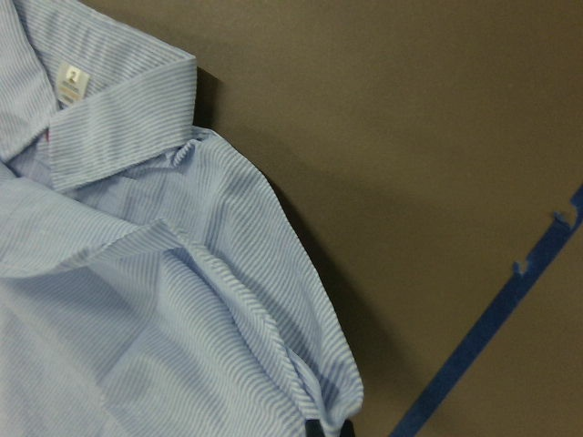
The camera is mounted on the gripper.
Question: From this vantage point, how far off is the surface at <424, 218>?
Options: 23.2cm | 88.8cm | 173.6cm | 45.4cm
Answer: 23.2cm

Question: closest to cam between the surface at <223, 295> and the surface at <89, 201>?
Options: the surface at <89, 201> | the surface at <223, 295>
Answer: the surface at <223, 295>

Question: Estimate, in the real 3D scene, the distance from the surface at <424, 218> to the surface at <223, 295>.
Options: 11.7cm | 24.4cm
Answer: 11.7cm

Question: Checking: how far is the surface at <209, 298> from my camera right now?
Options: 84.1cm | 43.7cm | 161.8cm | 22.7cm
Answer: 22.7cm

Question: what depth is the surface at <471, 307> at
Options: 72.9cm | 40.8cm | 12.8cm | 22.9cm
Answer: 22.9cm

